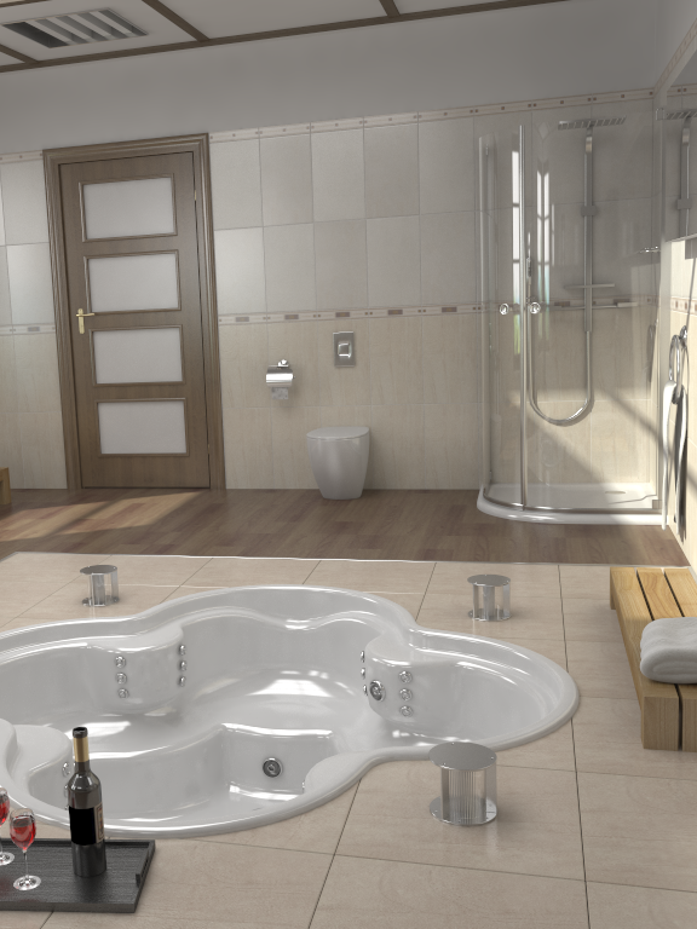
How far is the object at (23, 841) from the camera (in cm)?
218.8
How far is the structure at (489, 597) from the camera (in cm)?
382.9
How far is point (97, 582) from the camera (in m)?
4.212
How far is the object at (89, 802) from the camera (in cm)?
222.1
